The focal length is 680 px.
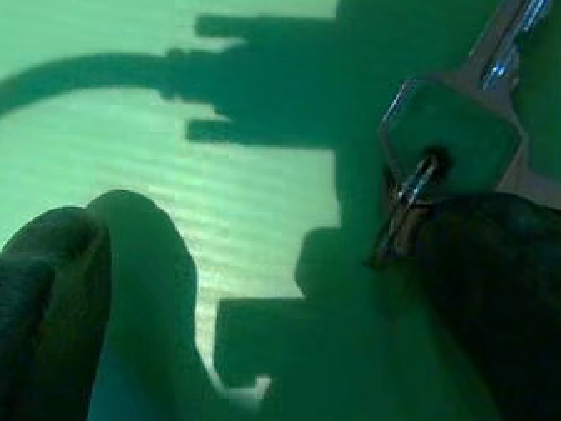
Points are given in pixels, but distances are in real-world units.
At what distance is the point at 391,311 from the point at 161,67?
55 millimetres

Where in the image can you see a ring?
(414, 182)

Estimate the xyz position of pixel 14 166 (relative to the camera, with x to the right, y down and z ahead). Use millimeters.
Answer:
(-46, -7, 111)

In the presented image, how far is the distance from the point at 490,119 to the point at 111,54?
6.4cm

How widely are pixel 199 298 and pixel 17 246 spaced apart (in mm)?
32

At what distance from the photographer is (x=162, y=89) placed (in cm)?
11.2

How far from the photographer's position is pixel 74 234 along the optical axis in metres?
0.10

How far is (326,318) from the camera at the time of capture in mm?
109

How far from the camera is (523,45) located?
0.11 metres

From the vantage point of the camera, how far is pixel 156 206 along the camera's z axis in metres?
0.11

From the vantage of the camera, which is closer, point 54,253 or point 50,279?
point 50,279

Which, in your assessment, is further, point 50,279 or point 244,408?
point 244,408

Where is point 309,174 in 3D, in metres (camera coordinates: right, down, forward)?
(0.005, -0.006, 0.110)

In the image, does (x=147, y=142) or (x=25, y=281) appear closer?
(x=25, y=281)

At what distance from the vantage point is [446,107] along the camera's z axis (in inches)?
4.38

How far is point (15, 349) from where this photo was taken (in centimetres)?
6.2

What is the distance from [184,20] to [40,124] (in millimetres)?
30

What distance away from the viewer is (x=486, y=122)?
0.361 feet
